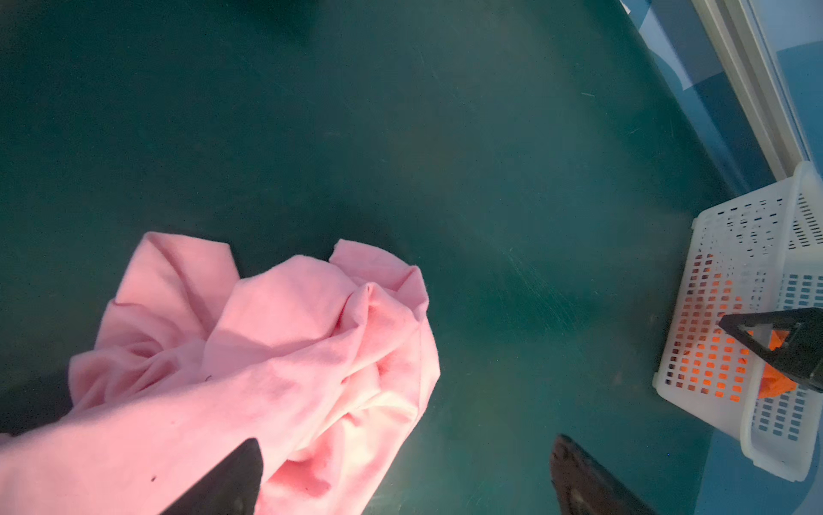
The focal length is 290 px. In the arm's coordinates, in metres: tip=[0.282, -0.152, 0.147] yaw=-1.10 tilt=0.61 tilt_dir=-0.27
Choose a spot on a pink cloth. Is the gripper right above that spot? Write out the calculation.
Pink cloth: at (292, 356)
Where the gripper would land: (352, 361)
Error right in the image ~ -0.028 m
Error up in the image ~ 0.004 m
Image right, in the arm's axes = (cos(yaw), sin(yaw)) = (cos(-1.10), sin(-1.10)) = (0.454, -0.891)
Image up, in the arm's axes = (-sin(yaw), cos(yaw)) = (0.891, 0.454)
Move = error right * image right + error up * image up = -0.028 * (0.454, -0.891) + 0.004 * (0.891, 0.454) = (-0.009, 0.027) m
Target = tip + move = (0.282, -0.152) + (-0.009, 0.027) = (0.273, -0.125) m
Distance to move = sqrt((-0.009)**2 + 0.027**2) = 0.028 m
Lined up (within 0.02 m)? 0.028 >= 0.02, so no
